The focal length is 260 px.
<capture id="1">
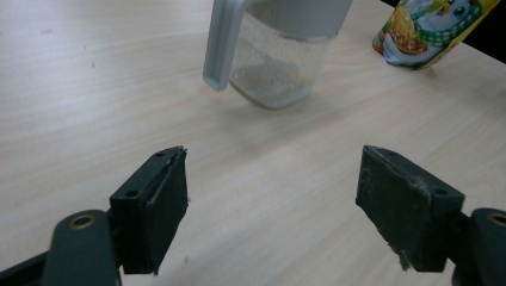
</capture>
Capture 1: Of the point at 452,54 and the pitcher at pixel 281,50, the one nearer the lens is the pitcher at pixel 281,50.
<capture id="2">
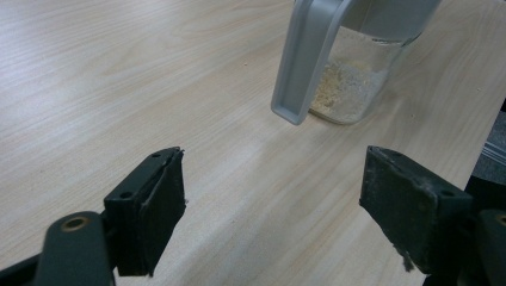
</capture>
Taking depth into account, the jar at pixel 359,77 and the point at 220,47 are 13 cm apart.
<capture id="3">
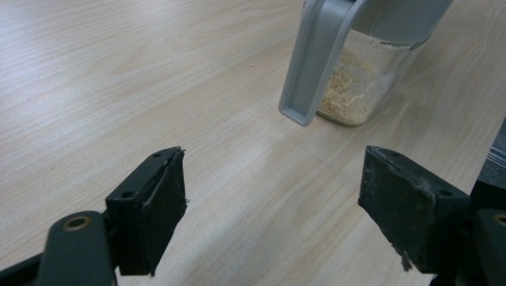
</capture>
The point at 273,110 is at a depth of 19 cm.
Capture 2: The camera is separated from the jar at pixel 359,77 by 15 cm.
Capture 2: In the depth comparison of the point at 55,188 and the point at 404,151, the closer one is the point at 55,188.
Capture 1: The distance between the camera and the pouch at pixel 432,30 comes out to 30 cm.
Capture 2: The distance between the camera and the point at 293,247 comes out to 13 cm.
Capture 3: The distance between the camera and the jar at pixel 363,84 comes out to 16 cm.
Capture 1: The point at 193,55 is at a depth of 26 cm.
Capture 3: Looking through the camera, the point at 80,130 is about 17 cm away.
